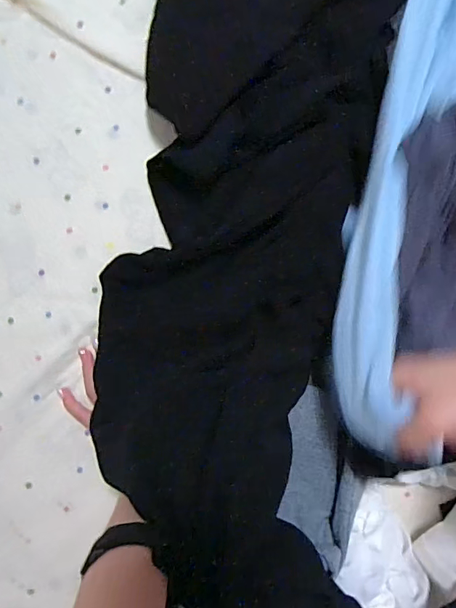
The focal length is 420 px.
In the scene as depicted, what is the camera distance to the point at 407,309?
32.7 centimetres

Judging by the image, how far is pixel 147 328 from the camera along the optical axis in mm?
408

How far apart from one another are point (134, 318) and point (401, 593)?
39.1 cm

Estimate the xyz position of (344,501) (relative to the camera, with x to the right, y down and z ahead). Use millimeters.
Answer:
(113, 188, 400)

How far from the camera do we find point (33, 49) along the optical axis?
0.451 metres

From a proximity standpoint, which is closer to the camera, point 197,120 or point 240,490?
point 240,490

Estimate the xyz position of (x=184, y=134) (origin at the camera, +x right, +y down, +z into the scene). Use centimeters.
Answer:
(-4.2, -17.3, 42.9)

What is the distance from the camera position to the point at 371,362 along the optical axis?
0.314 m

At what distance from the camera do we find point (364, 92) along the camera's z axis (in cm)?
40.9

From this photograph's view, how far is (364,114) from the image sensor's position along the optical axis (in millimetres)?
406

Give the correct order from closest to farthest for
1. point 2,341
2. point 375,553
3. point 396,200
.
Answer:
point 396,200
point 375,553
point 2,341

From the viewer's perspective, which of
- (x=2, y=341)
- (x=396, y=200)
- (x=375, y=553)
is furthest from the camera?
(x=2, y=341)

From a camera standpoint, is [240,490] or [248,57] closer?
[240,490]

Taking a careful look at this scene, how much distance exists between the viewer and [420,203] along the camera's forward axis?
0.339 m

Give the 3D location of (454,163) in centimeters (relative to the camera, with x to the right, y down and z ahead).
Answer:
(19.9, -12.4, 34.8)

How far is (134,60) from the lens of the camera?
1.472ft

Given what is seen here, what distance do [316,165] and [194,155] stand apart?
0.406 feet

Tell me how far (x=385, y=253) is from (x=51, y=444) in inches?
15.10

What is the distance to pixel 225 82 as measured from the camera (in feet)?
1.387

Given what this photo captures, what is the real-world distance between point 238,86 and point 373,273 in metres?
0.242

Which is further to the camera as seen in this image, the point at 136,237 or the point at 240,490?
the point at 136,237

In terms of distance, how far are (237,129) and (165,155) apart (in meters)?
0.079

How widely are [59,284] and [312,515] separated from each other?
0.347m
